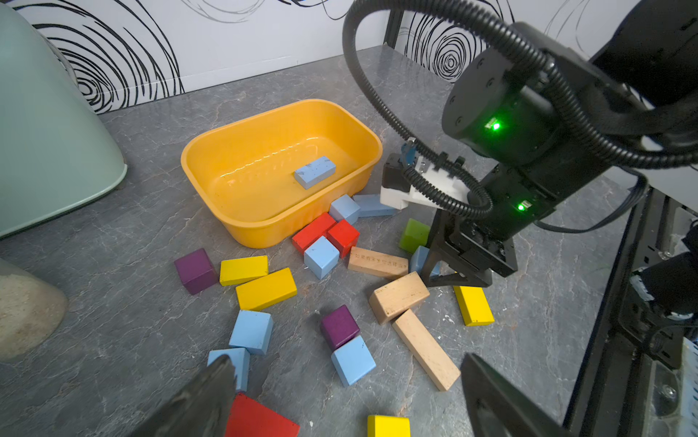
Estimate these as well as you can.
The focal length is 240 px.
Would the green block at (415, 234) remain out ahead of the end effector after it moves 40 centimetres forward?
no

Is the red block at (343, 235) inside 10 centimetres of the manipulator's finger tips?
no

by how far is the blue block at (352, 358) above or below the gripper axis in the wrist cam image
down: 12.1 centimetres

How far sideways must you move the gripper to be aligned with the green block at (415, 234)?
right: 9.0 centimetres

The yellow bin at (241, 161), left or right of the fingertips, and how much?
left: 15.9 centimetres

How far forward must the end effector still travel before its fingertips come level with the blue block at (352, 358)?
~8.6 centimetres

I need to line up with the blue block at (352, 358). How far sideways?
right: 0.5 centimetres

How far forward of the tool tip is the yellow bin, along the tool axis?
~30.3 centimetres

